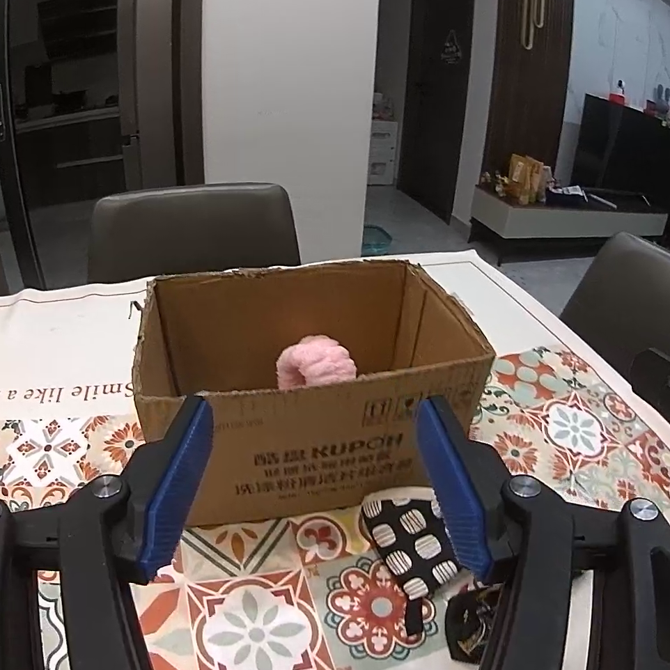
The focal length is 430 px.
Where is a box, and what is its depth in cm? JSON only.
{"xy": [310, 448], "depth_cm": 26.6}
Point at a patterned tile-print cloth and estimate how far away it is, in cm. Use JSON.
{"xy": [278, 605], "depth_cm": 24.7}
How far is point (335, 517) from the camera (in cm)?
31.8
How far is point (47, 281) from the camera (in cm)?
205.0
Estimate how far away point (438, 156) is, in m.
3.05
